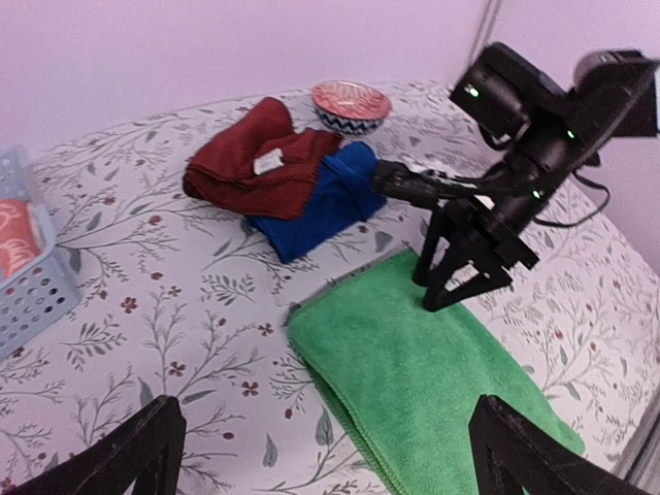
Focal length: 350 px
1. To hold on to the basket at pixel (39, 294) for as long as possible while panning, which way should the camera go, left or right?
Left.
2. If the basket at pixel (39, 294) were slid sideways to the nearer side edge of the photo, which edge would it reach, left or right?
Left.
